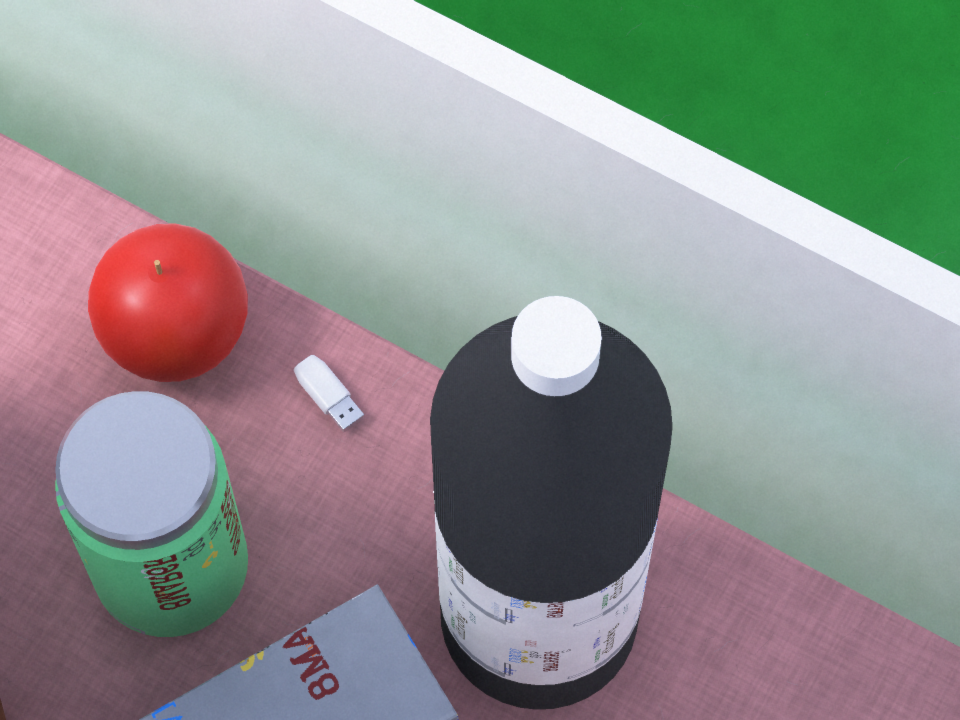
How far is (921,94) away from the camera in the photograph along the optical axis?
217.5 cm

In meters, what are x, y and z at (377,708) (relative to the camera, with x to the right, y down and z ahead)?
(-0.042, 0.143, 1.072)

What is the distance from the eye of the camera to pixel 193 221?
4.764ft

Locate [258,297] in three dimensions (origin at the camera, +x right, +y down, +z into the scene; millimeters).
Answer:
(-104, -29, 1219)

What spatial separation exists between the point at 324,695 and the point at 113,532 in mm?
114

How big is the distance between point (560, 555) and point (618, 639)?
6.04 inches

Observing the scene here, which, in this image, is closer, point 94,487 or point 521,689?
point 94,487

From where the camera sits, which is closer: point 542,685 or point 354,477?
point 542,685

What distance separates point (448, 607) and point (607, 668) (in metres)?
0.082

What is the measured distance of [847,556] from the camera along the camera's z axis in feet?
4.443

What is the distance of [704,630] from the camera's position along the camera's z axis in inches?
45.50

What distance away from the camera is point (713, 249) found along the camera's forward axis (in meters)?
1.130

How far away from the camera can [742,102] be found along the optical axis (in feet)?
7.129

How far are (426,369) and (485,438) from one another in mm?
294

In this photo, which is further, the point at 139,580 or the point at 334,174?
the point at 334,174

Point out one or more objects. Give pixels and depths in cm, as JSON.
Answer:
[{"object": "plug", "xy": [328, 392], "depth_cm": 119.1}]

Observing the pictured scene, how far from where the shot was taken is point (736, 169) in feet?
3.596

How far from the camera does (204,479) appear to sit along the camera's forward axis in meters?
1.044
